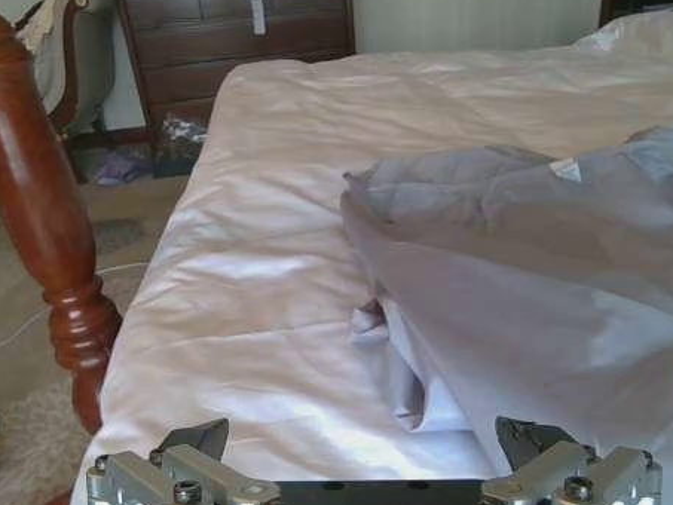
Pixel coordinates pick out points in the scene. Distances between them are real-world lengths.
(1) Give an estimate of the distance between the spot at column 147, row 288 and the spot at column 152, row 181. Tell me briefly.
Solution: Approximately 2470 millimetres.
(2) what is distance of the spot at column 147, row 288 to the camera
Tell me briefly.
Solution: Somewhere near 593 millimetres.
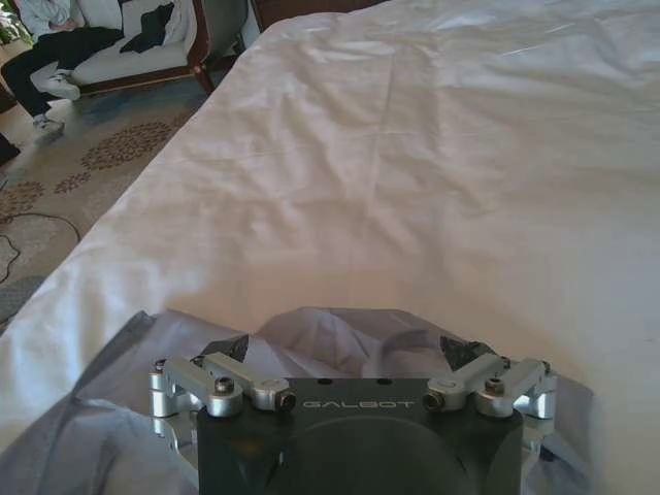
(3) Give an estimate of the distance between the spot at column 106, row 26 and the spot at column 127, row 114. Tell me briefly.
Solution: Approximately 884 millimetres.
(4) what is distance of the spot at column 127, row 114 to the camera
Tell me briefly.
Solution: Somewhere near 2978 millimetres.
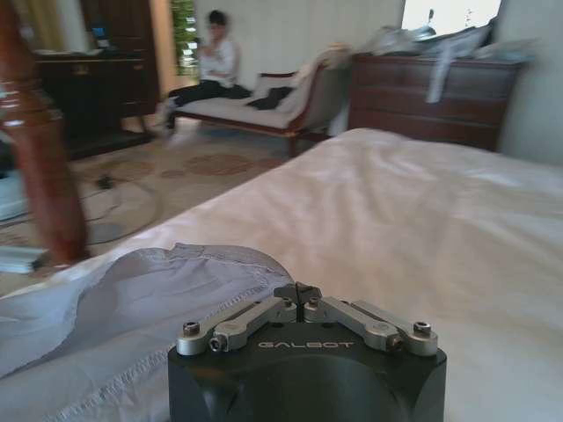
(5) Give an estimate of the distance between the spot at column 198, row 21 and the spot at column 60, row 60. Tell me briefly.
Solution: Approximately 1704 millimetres.
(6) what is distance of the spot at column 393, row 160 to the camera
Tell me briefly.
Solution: Somewhere near 1118 millimetres.
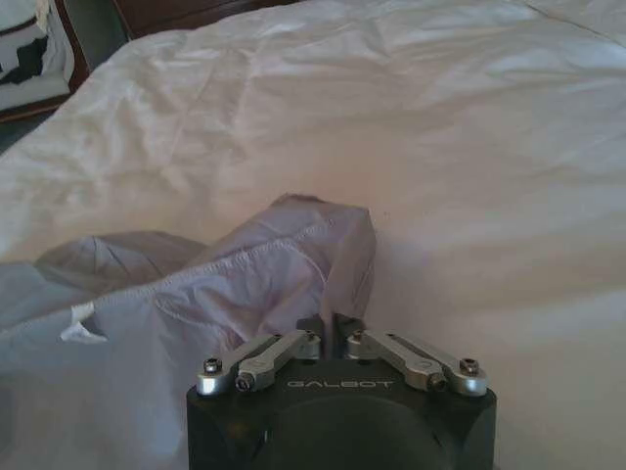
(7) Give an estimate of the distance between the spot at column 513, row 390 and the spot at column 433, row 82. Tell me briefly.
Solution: Approximately 448 millimetres.
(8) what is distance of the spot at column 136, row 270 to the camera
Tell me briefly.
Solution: Somewhere near 345 millimetres.
